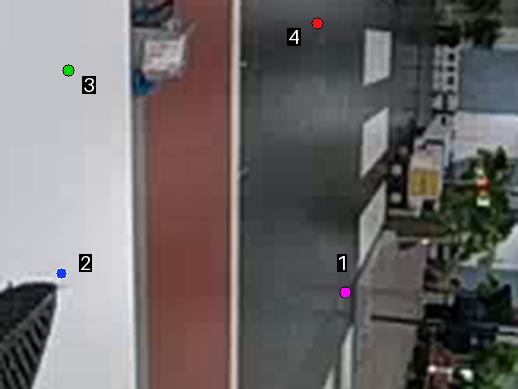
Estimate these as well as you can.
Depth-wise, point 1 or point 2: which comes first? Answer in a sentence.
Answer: Point 2 is nearer the lens.
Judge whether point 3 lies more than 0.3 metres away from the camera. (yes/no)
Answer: Yes
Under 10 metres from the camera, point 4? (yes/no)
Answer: Yes
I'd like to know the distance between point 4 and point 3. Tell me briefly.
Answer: Roughly 4.30 metres.
